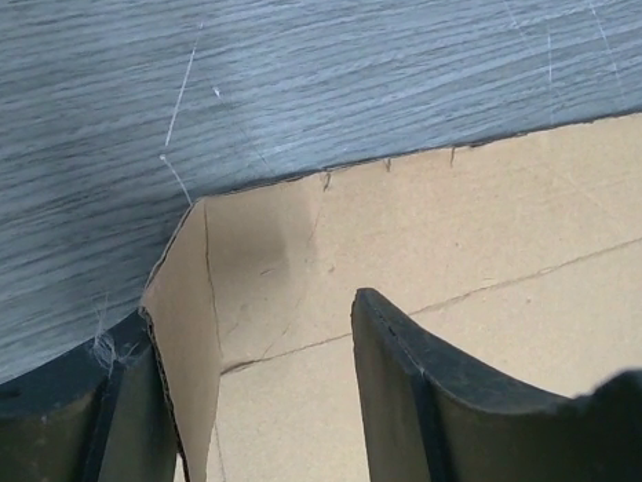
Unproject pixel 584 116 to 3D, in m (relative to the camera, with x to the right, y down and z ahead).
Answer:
(0.105, -0.050, 0.221)

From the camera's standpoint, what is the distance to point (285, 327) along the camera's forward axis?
0.578 feet

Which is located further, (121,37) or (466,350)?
(466,350)

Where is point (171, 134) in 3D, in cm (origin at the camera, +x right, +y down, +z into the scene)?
(-4.1, -2.9, 14.5)

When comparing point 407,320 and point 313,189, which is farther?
point 313,189

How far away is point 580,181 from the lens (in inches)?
8.94

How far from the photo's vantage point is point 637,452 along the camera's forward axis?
0.128 feet

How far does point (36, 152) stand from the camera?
0.130 m

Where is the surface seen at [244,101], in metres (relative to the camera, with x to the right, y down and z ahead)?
(-0.022, -0.040, 0.152)

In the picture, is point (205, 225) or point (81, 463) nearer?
point (81, 463)

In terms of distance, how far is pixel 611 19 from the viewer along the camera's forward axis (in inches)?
8.44

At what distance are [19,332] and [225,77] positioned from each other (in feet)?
0.293

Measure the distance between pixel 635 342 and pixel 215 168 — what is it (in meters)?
0.232

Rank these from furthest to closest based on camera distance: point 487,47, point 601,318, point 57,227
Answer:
point 601,318 > point 487,47 > point 57,227

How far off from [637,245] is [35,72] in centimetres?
25.5

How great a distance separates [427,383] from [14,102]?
11.4 cm

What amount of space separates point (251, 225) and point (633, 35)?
6.92 inches

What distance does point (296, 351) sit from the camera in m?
0.181

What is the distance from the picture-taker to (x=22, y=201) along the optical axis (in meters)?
0.131

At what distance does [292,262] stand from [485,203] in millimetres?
80

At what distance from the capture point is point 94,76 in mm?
132

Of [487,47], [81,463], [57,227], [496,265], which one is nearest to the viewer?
[81,463]

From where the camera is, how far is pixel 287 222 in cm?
16.7
